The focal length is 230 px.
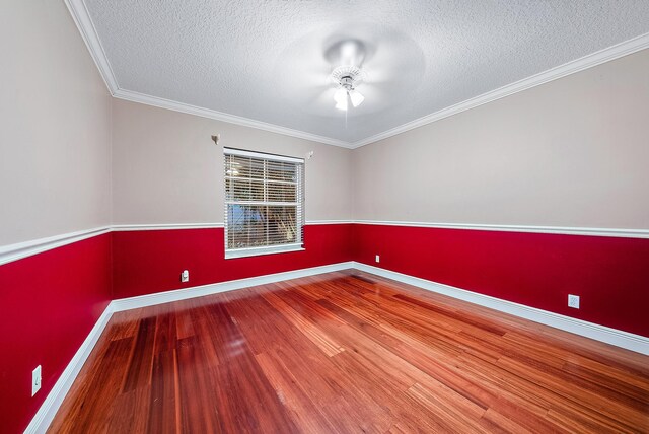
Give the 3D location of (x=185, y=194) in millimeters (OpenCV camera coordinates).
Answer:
(-1809, -296, 2957)

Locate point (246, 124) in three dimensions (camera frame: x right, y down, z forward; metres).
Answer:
(-1.15, -1.38, 3.39)

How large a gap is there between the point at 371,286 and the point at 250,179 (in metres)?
2.46

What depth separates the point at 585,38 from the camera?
181 centimetres

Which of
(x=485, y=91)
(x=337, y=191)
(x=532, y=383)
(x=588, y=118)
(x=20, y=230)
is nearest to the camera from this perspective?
(x=20, y=230)

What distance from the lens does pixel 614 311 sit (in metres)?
1.95

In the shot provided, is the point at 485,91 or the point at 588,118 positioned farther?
the point at 485,91

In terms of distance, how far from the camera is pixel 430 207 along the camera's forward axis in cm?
330

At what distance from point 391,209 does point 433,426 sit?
2969 millimetres

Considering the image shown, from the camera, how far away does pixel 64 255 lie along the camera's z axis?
1.45 meters

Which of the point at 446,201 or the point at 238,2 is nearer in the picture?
the point at 238,2

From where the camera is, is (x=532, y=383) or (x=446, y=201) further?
(x=446, y=201)

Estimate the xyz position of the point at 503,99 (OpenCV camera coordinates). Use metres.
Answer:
(2.03, -1.33, 2.58)

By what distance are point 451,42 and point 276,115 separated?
2190 millimetres

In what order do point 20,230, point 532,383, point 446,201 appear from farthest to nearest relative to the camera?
point 446,201 > point 532,383 > point 20,230

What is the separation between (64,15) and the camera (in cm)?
144

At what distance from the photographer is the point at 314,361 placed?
1730 mm

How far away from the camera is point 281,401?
136 cm

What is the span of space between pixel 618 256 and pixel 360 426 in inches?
100

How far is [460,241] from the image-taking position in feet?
9.75

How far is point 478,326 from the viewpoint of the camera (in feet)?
7.43

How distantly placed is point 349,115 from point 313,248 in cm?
227

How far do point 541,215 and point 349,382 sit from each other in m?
2.48
